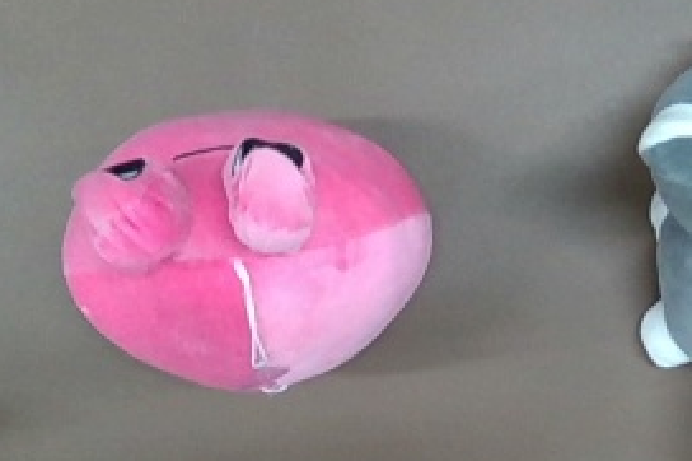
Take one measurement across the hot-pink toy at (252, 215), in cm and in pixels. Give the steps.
Real span: about 14.2 cm
Opposite edges: (218, 388), (273, 113)
Span in pixels = sqrt((273 - 218)^2 + (388 - 113)^2) = 280 px
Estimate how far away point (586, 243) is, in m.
0.589
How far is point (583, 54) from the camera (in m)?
0.578
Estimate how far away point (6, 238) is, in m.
0.608
